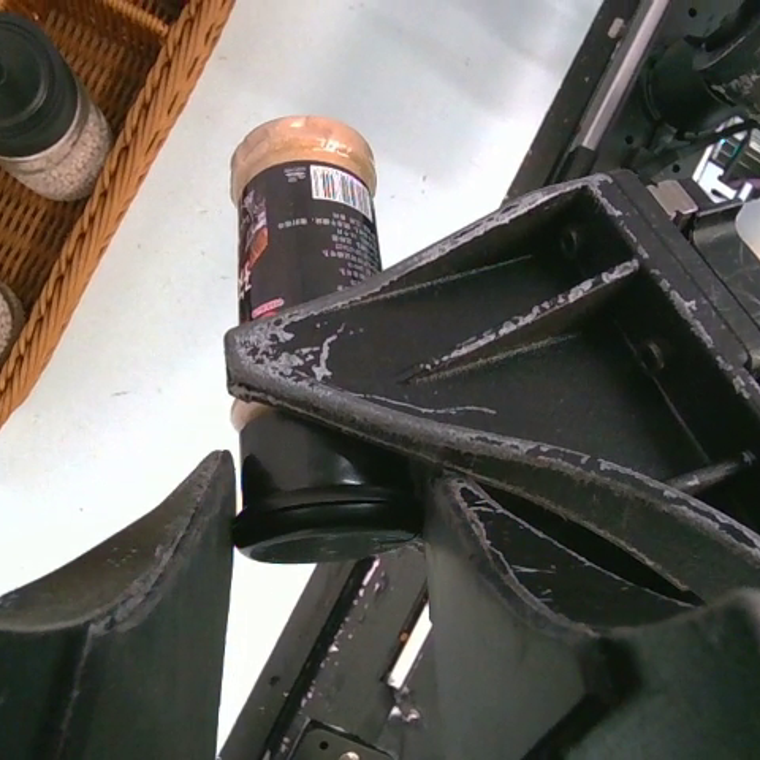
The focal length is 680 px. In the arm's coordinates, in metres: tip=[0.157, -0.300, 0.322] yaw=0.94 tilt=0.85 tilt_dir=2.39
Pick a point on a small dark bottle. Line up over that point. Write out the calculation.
Small dark bottle: pixel (328, 499)
Where the gripper would land: (332, 463)
Offset right in the image ≈ -0.003 m
Offset up in the image ≈ -0.005 m
Image right, in the arm's axes = (cos(yaw), sin(yaw)) = (cos(0.94), sin(0.94)) = (0.590, 0.808)
Image up, in the arm's axes = (-sin(yaw), cos(yaw)) = (-0.808, 0.590)
Move = offset right * image right + offset up * image up = -0.003 * (0.590, 0.808) + (-0.005) * (-0.808, 0.590) = (0.002, -0.005) m
New position = tip + move = (0.157, -0.300) + (0.002, -0.005) = (0.159, -0.305) m
Length of the move = sqrt(0.002^2 + (-0.005)^2) = 0.005 m
Lined up already (within 0.02 m)? 0.005 < 0.02, so yes
